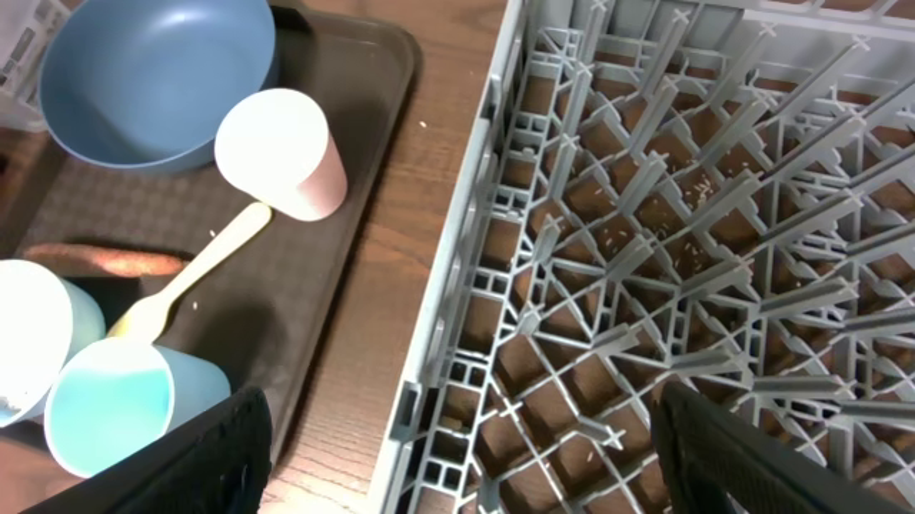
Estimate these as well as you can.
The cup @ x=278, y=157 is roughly 9.1 centimeters across.
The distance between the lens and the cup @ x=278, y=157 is 30.4 centimeters.
